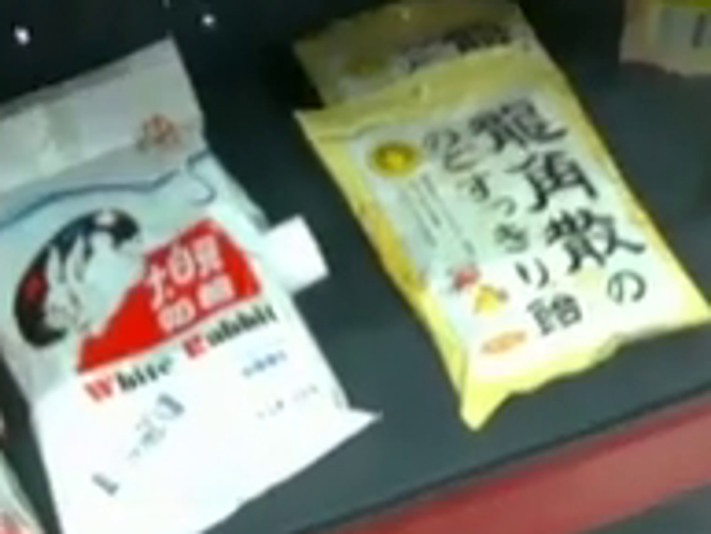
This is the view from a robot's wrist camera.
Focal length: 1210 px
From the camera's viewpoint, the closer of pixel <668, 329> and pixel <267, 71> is pixel <668, 329>.
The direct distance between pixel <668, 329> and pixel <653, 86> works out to 175 millimeters.
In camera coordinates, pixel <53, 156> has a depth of 559 millimeters.
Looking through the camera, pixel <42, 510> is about 501 millimeters away.
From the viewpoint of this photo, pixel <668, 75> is 673 millimeters away.
